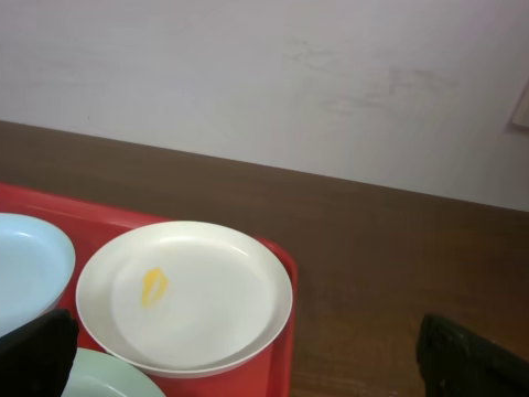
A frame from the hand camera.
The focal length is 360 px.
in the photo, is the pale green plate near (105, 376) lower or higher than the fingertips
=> lower
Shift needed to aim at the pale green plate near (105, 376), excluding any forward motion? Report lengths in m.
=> 0.096m to the left; 0.142m down
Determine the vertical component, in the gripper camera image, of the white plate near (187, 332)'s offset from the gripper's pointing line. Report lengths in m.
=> 0.154m down
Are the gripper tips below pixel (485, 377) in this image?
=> no
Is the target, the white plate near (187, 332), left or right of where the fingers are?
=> left
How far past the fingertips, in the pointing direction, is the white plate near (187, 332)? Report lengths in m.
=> 0.151m
